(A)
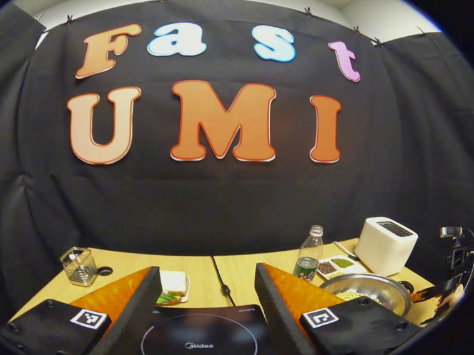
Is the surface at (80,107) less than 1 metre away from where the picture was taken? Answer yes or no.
Yes
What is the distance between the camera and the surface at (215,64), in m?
0.596
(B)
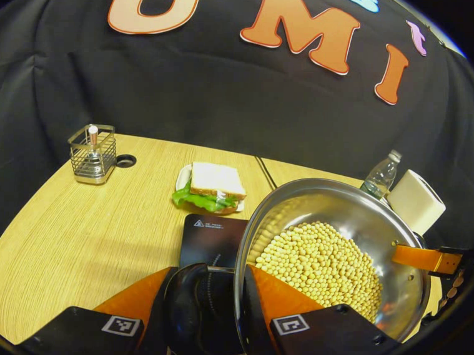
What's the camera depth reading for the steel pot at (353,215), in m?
0.251
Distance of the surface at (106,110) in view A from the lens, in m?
0.555
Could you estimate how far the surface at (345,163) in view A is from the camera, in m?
0.723
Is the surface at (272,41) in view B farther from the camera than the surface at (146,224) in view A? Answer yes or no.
No
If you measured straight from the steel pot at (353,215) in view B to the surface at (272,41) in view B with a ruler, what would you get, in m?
0.489
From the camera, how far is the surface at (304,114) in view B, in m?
0.600
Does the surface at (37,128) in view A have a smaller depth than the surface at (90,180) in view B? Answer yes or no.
No
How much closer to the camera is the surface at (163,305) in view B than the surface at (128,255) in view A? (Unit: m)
0.522
